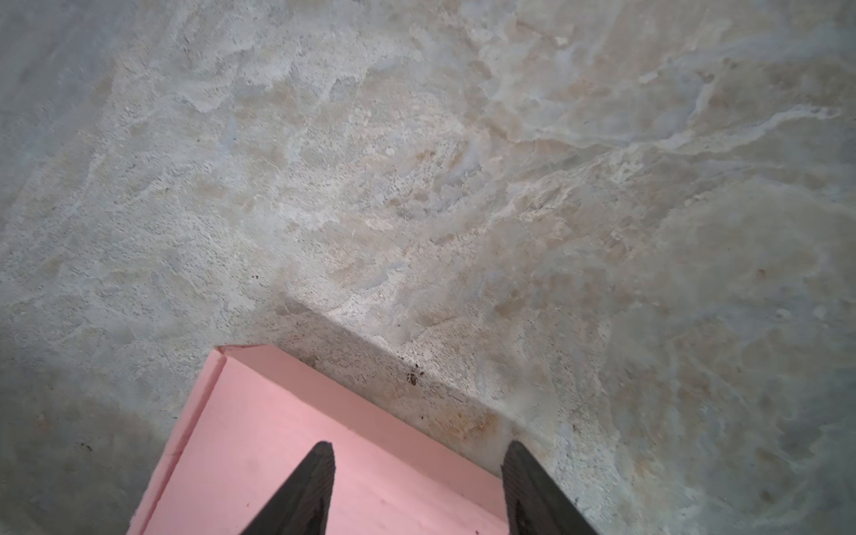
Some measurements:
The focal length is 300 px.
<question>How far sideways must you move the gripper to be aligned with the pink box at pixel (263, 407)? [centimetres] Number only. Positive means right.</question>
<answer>-6.8</answer>
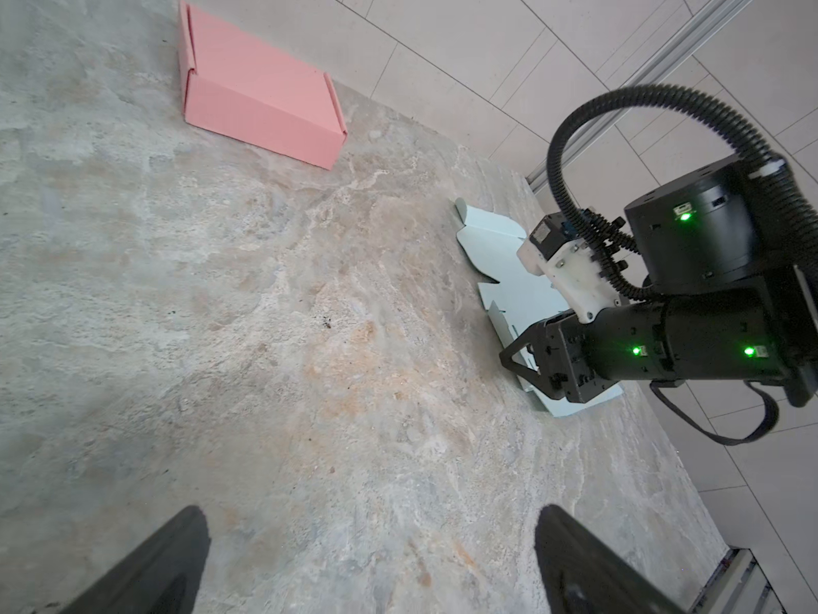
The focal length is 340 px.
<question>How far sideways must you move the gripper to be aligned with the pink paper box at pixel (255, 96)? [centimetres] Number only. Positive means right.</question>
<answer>-10.1</answer>
